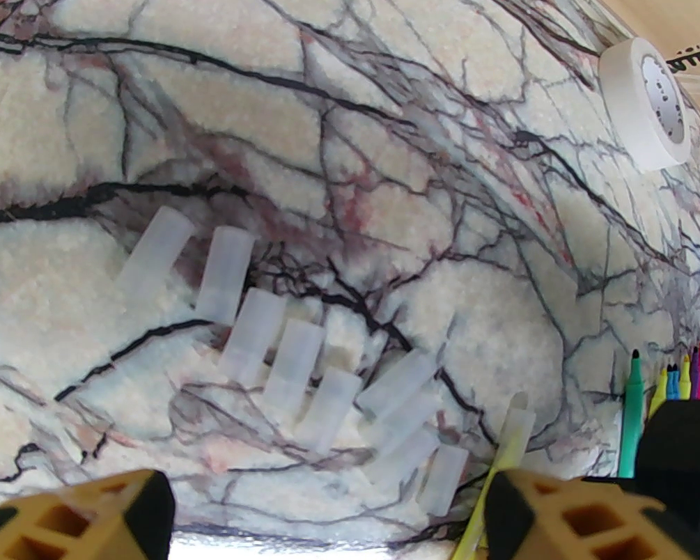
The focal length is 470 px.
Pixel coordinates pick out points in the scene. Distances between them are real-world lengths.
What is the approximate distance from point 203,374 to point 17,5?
18.6 cm

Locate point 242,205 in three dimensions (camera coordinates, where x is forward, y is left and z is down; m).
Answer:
(0.181, 0.043, -0.030)

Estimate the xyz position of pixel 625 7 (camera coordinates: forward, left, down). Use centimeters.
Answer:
(35.6, -29.8, -28.5)

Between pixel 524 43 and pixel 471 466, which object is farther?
pixel 524 43

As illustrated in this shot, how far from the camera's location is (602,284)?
0.933 ft

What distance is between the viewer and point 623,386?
297mm

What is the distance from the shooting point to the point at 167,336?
166 mm

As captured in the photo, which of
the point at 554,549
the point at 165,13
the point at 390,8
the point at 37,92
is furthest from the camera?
the point at 390,8

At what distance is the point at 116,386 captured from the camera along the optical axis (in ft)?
0.512

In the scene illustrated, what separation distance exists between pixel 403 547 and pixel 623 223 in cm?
26.9

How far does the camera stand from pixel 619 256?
0.974ft

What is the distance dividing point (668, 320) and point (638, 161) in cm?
14.2

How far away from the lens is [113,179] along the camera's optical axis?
15.8 centimetres

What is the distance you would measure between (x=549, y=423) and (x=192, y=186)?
0.238 m

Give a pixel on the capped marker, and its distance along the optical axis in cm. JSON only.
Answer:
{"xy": [512, 439], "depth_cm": 22.9}

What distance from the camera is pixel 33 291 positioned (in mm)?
143

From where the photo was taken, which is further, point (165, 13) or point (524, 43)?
point (524, 43)

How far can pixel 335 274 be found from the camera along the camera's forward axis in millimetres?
197
